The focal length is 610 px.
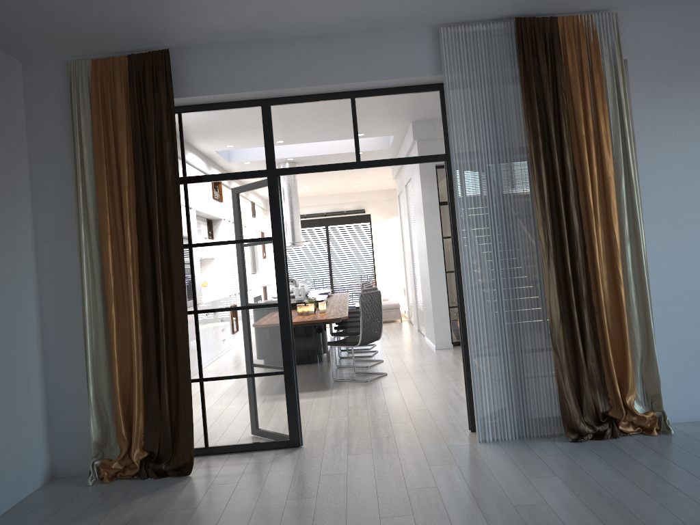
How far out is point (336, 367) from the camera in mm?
8066

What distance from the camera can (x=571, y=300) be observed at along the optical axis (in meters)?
4.28

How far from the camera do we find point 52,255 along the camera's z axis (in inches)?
176

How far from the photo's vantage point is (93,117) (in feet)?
14.6

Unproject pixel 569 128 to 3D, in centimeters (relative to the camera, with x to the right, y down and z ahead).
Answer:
(160, -86, 441)

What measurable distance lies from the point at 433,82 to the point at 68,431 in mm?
3771

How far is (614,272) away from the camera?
4331 millimetres

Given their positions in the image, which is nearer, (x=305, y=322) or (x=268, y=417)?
(x=268, y=417)

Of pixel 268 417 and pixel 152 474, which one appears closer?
pixel 152 474

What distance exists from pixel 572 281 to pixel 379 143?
1755 millimetres

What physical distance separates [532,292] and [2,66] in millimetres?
4091

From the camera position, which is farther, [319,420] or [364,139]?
[319,420]

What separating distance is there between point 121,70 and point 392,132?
2.07 meters

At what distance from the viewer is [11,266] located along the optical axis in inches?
163

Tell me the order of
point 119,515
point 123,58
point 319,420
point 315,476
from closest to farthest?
point 119,515, point 315,476, point 123,58, point 319,420

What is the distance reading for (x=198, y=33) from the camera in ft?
14.0

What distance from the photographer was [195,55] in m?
4.51

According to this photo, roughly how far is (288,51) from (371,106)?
0.76m

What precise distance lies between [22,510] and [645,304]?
4.39 metres

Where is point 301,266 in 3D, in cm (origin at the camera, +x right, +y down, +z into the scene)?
(-140, 57, 1761)

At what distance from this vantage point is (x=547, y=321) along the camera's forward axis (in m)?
4.42

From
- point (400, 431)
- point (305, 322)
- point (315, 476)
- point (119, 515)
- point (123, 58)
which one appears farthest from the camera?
point (305, 322)

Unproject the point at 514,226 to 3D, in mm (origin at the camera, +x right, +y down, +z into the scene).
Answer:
(1197, -146, 4412)
